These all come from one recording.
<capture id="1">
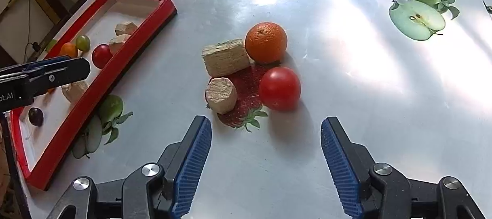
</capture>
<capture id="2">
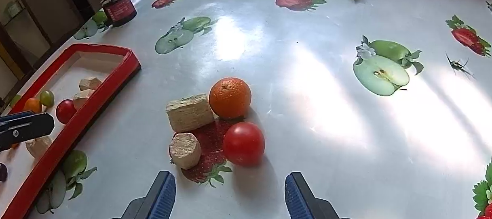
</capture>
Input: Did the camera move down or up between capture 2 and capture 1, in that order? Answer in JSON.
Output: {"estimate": "down"}
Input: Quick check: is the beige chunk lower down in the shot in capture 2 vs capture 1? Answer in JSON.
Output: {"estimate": "yes"}
